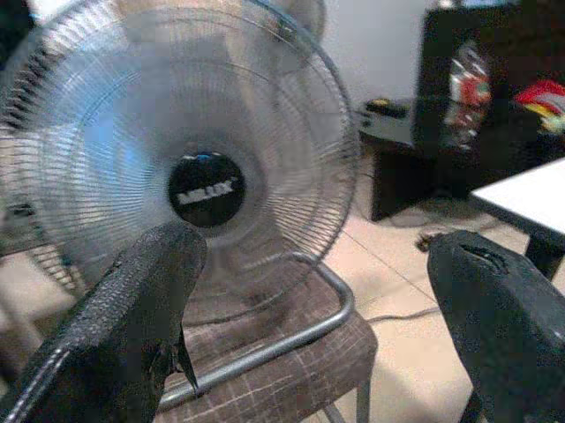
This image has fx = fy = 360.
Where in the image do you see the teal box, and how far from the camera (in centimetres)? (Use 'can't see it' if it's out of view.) can't see it
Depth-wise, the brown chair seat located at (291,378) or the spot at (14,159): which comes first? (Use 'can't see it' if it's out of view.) The spot at (14,159) is closer.
